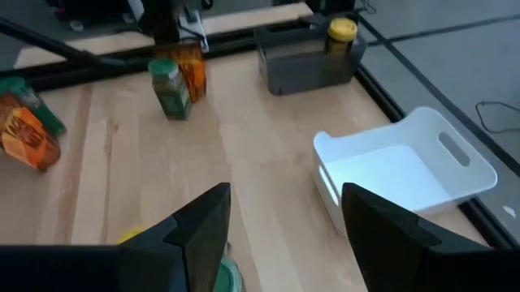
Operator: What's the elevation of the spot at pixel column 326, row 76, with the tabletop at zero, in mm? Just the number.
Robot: 32
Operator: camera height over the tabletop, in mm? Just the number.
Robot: 359
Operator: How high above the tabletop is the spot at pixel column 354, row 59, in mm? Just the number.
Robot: 59
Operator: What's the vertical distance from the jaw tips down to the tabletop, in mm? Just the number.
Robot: 260
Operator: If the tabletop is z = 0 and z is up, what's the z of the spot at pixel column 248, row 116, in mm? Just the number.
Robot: 0
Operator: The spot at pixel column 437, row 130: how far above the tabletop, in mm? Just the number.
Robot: 63
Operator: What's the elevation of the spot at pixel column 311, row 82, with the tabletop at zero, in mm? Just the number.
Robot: 23
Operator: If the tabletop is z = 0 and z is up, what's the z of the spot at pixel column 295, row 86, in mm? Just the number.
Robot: 18
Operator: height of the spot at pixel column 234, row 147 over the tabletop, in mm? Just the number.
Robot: 0
